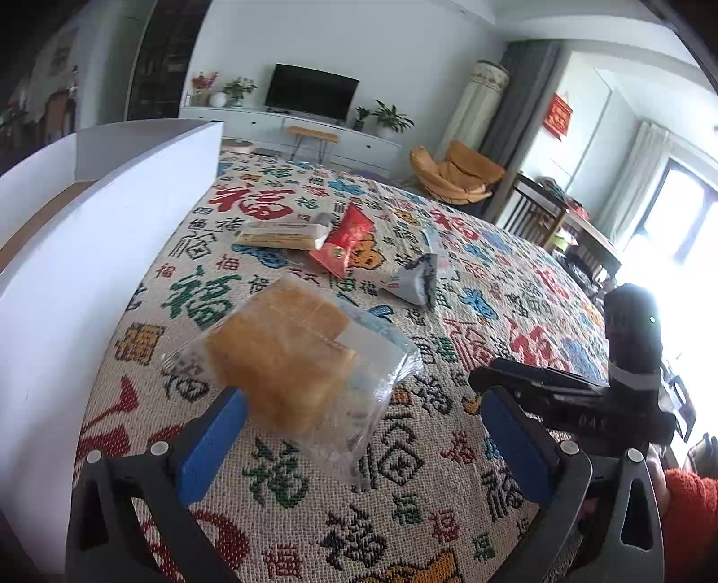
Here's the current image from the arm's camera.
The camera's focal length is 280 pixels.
| less depth (the long yellow packet vs the surface at (158, 195)) | The surface at (158, 195). |
| Euclidean the surface at (251, 340)–the red packet near (346, 245) | 176 mm. |
| pixel of the patterned tablecloth | (449, 516) |
